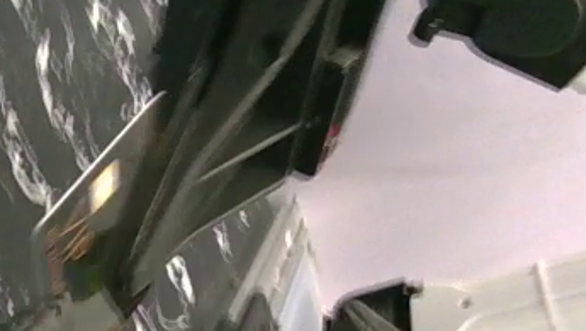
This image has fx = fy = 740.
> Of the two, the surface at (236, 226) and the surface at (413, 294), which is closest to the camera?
The surface at (413, 294)
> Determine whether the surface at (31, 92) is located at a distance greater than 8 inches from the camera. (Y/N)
Y
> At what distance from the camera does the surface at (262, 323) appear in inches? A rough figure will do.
Around 24 inches
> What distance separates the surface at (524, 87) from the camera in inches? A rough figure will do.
Around 28 inches
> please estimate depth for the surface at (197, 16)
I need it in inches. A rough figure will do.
Around 8 inches
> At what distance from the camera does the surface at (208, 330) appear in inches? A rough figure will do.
Around 20 inches
